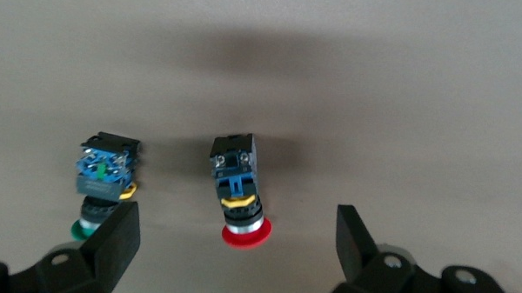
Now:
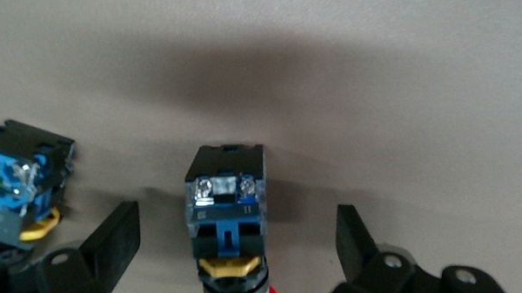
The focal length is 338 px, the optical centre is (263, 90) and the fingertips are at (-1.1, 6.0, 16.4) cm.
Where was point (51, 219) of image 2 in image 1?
[132, 188]
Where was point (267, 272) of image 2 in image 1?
[261, 204]
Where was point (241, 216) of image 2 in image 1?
[242, 173]
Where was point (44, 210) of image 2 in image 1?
[128, 183]
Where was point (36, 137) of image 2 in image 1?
[120, 141]
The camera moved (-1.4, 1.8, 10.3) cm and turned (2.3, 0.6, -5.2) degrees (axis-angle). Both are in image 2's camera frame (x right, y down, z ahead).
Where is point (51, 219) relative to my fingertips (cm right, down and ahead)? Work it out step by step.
Same point in image 1: (132, 188)
Lens distortion: small
Corrected for the turn = (132, 188) rotated by (-2.3, -0.6, 5.2) degrees = (117, 191)
Shift in x = 117 - 51 = 66 px
Pixels from centre = 117 - 263 = -146 px
Depth = (focal length * move right - pixels from centre * move ahead) / shift = (338 * (-1.4) - (-146) * 10.3) / 66 = (-473.2 - (-1503.8)) / 66 = 1030.6 / 66 = 15.6 cm
Right of the camera ~ -9.9 cm
Down from the camera ~ 6.1 cm
Offset = (right, down, depth) - fingertips = (-9.9, 6.1, 15.6) - (-1.1, 6.0, 16.4) = (-8.8, 0.1, -0.8) cm
Between the fingers? no
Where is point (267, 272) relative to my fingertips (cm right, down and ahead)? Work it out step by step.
Same point in image 1: (261, 204)
Lens distortion: small
Corrected for the turn = (261, 204) rotated by (-2.3, -0.6, 5.2) degrees = (246, 219)
Shift in y = 219 - 272 = -53 px
Pixels from centre = 219 - 90 = 129 px
Depth = (focal length * move down - pixels from centre * move ahead) / shift = (338 * 1.8 - 129 * 10.3) / (-53) = (608.4 - 1328.7) / (-53) = -720.3 / (-53) = 13.6 cm
Right of the camera = (x - centre x) * depth / focal length = (267 - 263) * 13.6 / 338 = 0.2 cm
Down from the camera = (y - centre y) * depth / focal length = (272 - 90) * 13.6 / 338 = 7.3 cm
Offset = (right, down, depth) - fingertips = (0.2, 7.3, 13.6) - (-1.1, 6.0, 16.4) = (1.3, 1.3, -2.8) cm
Between the fingers? maybe
